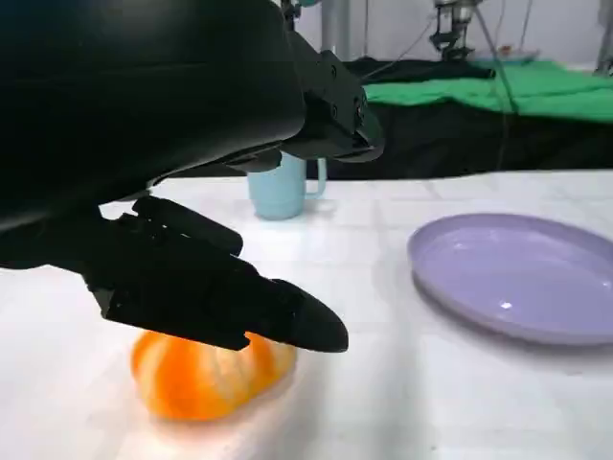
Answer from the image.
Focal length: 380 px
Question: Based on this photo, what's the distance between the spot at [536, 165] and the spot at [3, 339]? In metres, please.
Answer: 0.890

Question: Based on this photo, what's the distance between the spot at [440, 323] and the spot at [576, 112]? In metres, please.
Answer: 0.672

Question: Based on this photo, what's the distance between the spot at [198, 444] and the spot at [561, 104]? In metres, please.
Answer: 0.853

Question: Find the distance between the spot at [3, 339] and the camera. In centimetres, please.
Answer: 29.8

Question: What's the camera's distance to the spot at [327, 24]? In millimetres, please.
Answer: 1877

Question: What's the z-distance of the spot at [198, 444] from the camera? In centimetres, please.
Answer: 21.3

